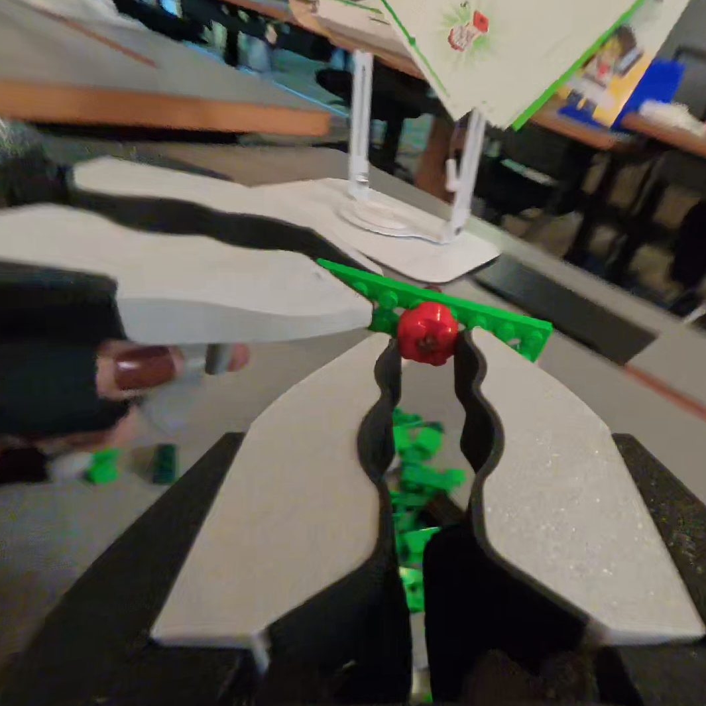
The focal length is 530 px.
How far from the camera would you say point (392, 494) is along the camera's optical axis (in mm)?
237

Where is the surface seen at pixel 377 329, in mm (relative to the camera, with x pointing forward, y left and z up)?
(144, -8, 6)

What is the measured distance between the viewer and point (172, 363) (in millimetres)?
144

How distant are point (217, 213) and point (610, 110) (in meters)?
0.33

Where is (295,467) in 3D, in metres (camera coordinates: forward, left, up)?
(0.089, 0.009, -0.019)

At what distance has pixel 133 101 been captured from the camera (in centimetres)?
59.9

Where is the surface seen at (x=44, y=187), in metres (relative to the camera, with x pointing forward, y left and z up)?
(0.161, 0.080, 0.043)

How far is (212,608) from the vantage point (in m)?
0.07

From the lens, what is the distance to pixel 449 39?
372mm

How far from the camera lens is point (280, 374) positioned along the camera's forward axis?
31.1cm

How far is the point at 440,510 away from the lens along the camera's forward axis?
9.15 inches

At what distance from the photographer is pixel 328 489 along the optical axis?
0.08 meters

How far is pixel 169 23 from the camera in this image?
13.356ft
